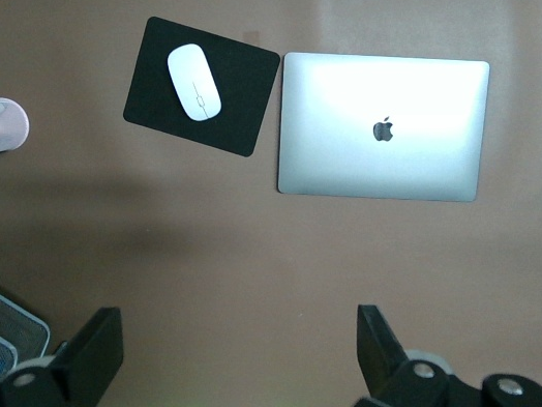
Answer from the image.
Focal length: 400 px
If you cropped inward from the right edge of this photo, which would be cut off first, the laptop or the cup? the laptop
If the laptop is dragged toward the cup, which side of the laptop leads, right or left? left
